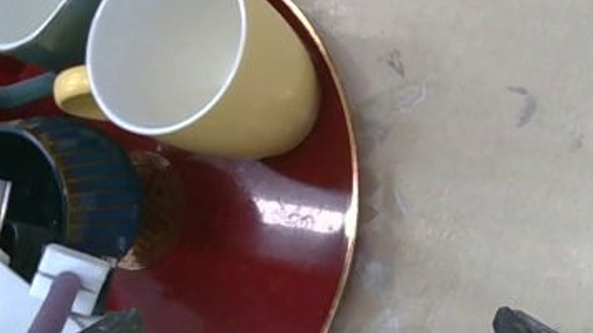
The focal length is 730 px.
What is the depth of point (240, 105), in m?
0.303
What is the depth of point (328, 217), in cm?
37.4
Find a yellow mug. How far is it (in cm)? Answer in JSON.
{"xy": [195, 77], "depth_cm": 34.4}
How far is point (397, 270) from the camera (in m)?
0.360
